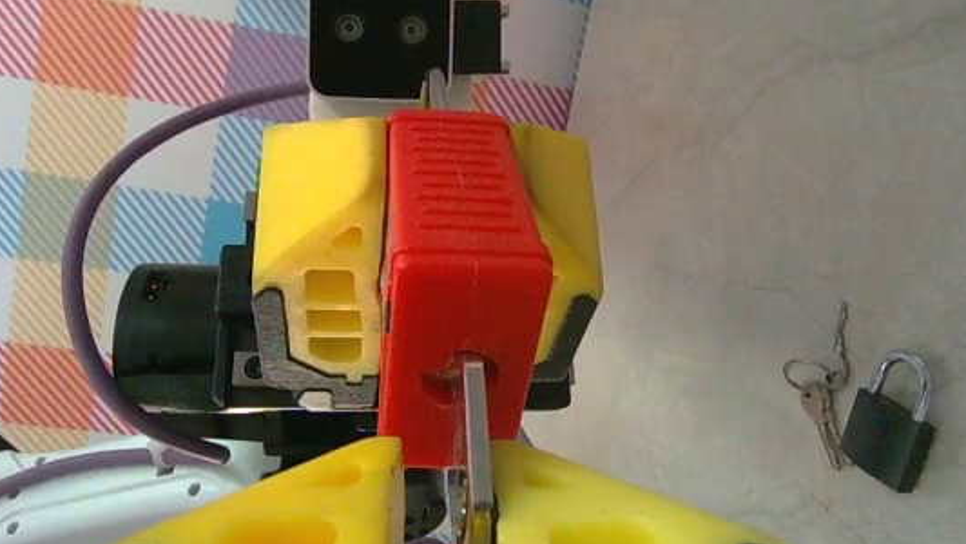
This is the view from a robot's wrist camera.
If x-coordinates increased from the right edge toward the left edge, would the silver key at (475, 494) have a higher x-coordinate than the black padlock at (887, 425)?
Yes.
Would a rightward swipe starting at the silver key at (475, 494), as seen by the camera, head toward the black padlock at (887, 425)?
Yes.
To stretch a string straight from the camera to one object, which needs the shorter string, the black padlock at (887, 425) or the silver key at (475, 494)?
The silver key.
